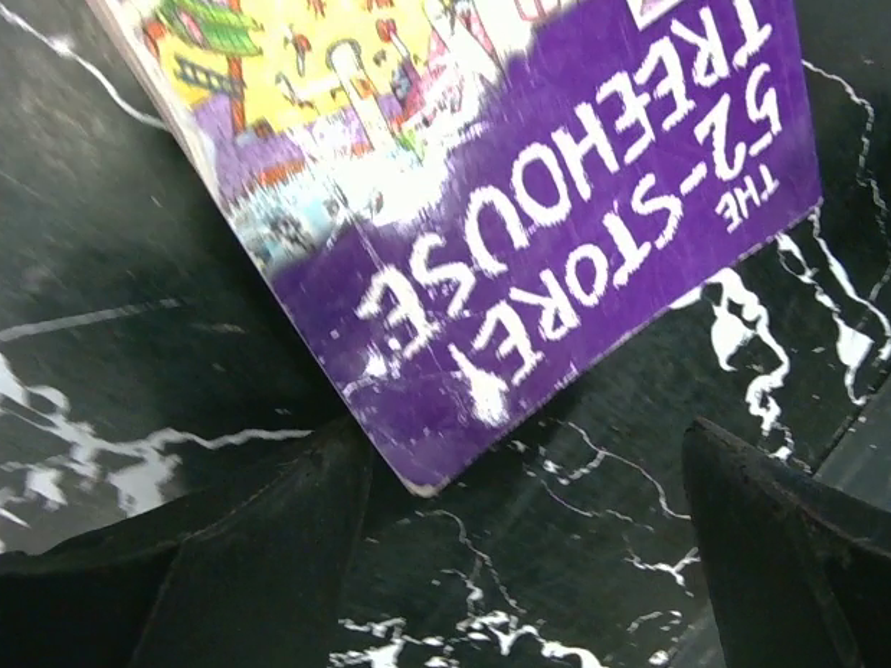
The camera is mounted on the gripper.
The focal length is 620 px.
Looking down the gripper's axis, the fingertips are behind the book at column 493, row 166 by 2.1 cm.
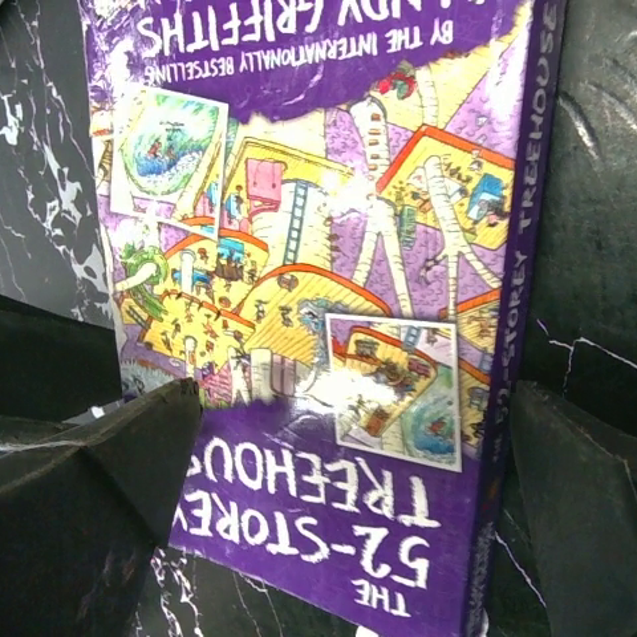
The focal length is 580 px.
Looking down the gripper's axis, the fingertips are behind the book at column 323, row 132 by 4.4 cm.
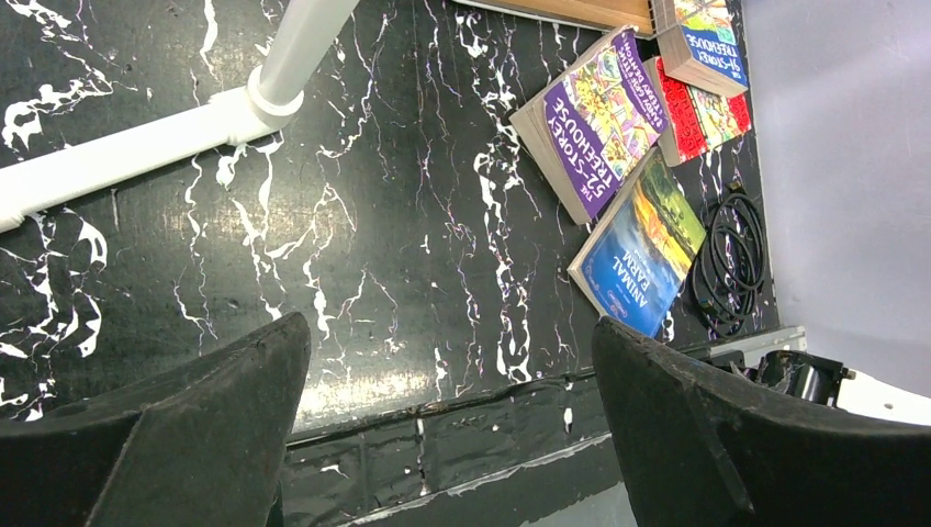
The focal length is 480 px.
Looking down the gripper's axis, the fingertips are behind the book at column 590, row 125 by 34.0 cm.
